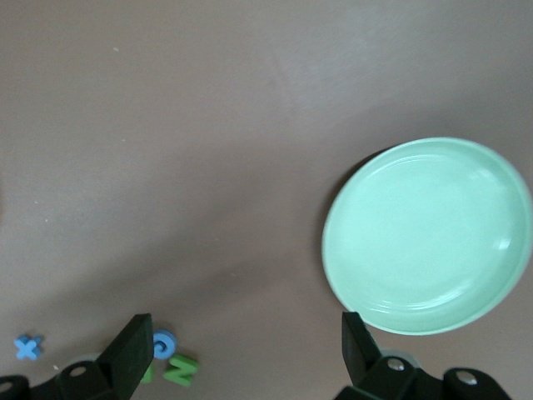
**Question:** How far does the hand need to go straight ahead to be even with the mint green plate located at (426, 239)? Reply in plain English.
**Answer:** Moving straight along its axis, the tool tip reaches the level of the mint green plate located at (426, 239) after 165 millimeters.

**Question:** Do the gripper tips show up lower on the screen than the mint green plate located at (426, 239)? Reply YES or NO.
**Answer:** YES.

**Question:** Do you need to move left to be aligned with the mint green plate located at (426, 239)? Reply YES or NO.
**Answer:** NO.

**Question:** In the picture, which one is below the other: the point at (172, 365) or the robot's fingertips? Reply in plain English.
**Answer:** In the picture, the point at (172, 365) is below the robot's fingertips.

